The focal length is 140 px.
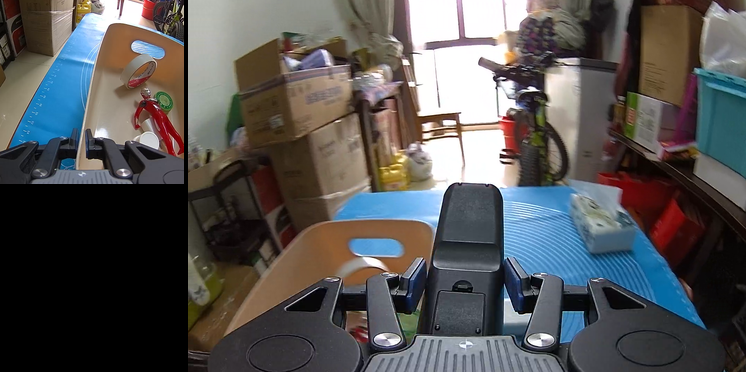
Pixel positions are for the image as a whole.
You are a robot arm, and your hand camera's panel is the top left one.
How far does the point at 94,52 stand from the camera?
371mm

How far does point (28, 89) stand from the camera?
0.802m

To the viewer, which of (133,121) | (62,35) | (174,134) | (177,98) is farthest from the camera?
(62,35)

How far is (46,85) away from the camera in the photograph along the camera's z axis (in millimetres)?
282

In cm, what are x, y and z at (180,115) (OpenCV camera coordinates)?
(18.5, 4.6, 24.8)

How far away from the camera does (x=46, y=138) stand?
0.213 m

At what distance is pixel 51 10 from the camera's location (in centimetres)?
72.3

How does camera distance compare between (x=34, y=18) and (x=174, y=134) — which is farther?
(x=34, y=18)

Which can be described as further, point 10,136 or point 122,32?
point 10,136

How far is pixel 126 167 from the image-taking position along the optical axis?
0.201 ft

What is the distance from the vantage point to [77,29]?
17.17 inches

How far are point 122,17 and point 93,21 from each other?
1.487 meters

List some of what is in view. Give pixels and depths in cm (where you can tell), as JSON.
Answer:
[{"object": "tape roll", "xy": [138, 73]}, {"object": "green tin", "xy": [165, 103], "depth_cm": 26.5}, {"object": "white cup", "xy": [147, 138], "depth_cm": 18.3}]

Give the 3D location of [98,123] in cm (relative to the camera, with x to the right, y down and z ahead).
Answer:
(1.1, 5.3, 24.1)

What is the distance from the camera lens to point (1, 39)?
75.2cm

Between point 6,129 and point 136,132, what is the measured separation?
0.660 m

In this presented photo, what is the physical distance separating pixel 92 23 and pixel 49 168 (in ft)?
1.670

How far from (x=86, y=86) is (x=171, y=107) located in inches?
7.20
